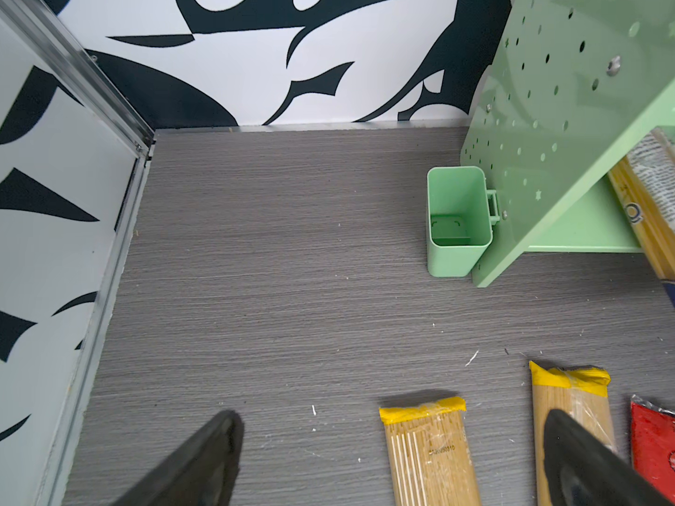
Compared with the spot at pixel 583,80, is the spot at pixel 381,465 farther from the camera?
Yes.
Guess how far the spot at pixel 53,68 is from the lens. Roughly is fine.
Roughly 45 cm.
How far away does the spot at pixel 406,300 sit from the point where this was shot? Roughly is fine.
Roughly 38 cm.
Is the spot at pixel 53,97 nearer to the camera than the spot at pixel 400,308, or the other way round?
The spot at pixel 400,308.
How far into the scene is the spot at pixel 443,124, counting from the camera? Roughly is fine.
Roughly 51 cm.
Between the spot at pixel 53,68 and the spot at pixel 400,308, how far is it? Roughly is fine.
Roughly 51 cm.
